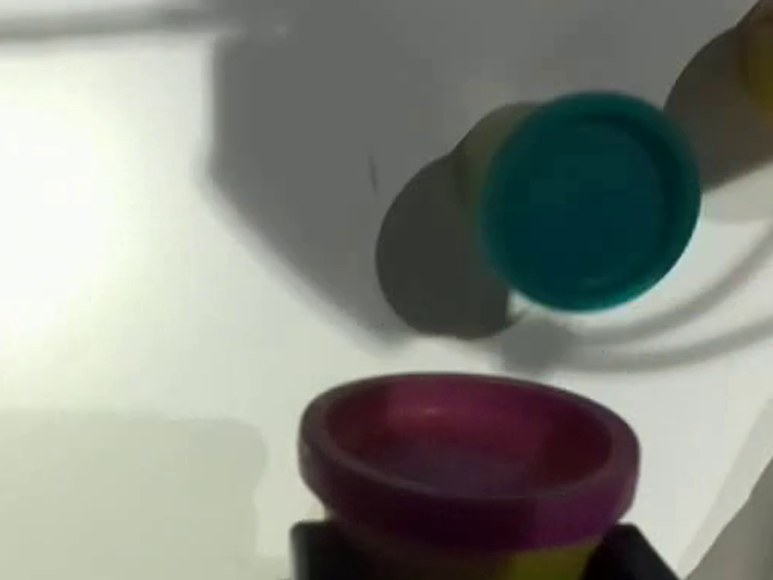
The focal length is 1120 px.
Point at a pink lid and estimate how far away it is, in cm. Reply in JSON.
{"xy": [454, 460], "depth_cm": 18.3}
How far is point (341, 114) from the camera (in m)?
0.296
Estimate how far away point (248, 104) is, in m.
0.293
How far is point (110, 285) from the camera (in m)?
0.309
